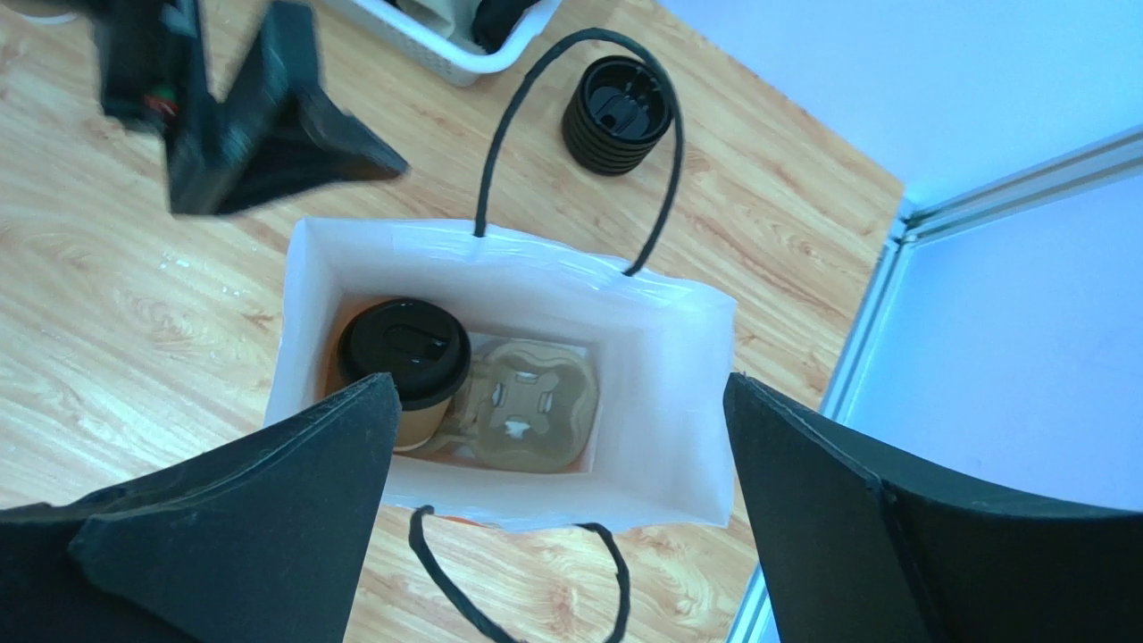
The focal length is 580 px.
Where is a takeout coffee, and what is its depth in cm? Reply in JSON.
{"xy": [402, 351], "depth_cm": 38.3}
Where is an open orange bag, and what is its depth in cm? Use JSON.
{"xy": [657, 402], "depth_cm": 36.7}
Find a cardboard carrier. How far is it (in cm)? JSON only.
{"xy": [527, 405], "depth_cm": 51.3}
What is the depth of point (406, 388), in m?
0.372
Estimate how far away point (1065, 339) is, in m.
0.479
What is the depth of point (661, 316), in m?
0.349
